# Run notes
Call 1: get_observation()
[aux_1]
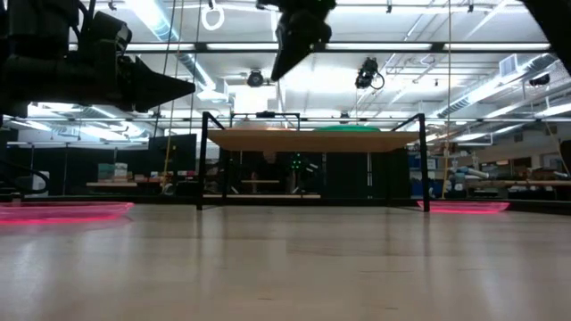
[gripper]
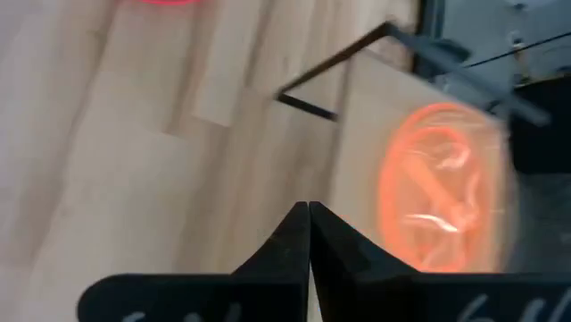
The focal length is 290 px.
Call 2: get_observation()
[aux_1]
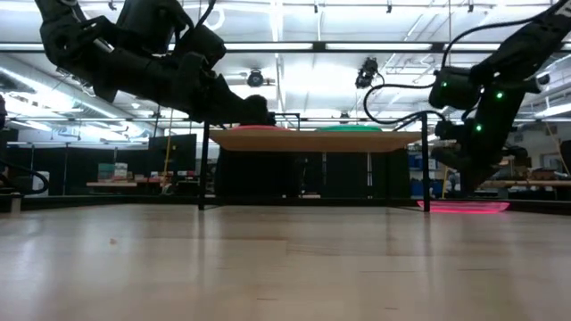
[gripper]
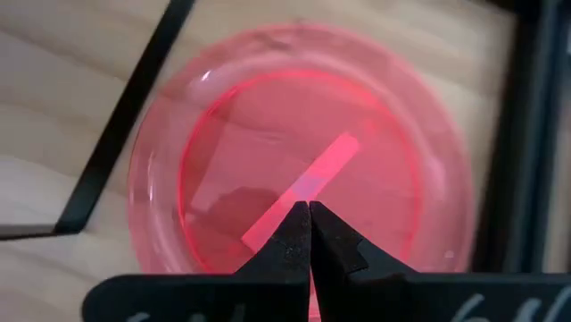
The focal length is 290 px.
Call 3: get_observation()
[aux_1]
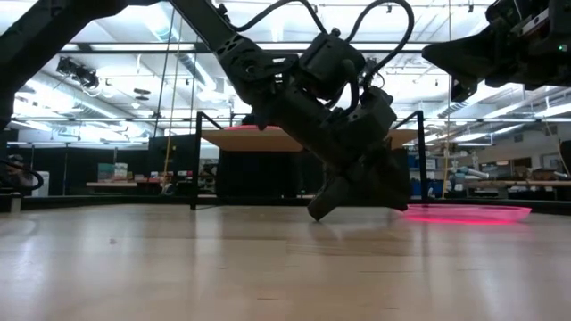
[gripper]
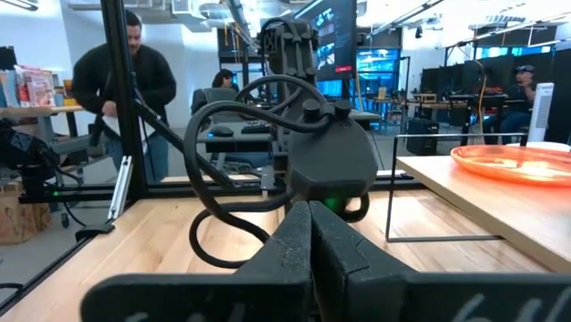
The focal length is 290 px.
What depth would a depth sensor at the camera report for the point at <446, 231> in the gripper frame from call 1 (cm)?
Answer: ~25.7 centimetres
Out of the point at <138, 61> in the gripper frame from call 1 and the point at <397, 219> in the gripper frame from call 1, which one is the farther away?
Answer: the point at <138, 61> in the gripper frame from call 1
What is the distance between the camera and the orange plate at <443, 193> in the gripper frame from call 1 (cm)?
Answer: ~25.8 centimetres
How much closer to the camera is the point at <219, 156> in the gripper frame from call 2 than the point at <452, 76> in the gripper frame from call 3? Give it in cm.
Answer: 389.2 centimetres
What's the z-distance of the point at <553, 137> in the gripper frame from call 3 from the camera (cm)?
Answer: ~351.0 centimetres
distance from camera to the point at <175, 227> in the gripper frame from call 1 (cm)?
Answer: ~29.5 centimetres
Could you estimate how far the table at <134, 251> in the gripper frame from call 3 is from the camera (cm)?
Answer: ~47.1 centimetres
